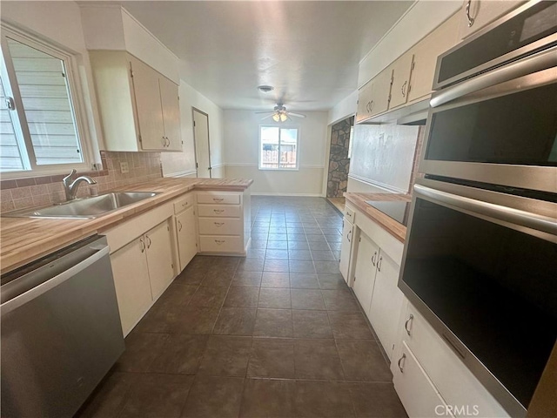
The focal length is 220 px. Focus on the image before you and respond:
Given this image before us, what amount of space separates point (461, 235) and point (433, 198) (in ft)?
0.53

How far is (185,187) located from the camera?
8.18 ft

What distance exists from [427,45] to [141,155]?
2.93 meters

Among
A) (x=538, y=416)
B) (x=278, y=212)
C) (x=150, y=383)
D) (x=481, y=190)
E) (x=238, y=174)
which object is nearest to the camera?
(x=538, y=416)

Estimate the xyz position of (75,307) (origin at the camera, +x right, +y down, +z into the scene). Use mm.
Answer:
(-971, 472, 1067)

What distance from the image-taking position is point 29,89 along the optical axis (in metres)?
1.63

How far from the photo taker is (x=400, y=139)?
2332 mm

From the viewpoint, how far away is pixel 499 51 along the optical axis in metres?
0.67

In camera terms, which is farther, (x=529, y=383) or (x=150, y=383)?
(x=150, y=383)

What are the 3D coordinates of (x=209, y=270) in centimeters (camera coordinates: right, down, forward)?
(-81, 72, 262)

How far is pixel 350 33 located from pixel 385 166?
139 cm

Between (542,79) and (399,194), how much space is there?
1.88 metres

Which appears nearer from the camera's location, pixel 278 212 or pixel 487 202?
pixel 487 202

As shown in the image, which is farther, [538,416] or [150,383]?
[150,383]

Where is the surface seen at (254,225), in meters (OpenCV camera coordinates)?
(-0.45, 0.30, 4.21)

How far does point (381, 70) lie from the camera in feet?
6.85

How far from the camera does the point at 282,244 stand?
337 centimetres

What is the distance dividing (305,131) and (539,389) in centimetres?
649

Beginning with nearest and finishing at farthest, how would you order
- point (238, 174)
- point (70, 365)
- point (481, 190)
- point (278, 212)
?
1. point (481, 190)
2. point (70, 365)
3. point (278, 212)
4. point (238, 174)

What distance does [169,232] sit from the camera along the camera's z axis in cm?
225

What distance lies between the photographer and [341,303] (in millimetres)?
2080

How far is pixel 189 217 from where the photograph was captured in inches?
104

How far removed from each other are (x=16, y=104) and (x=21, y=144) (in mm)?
261
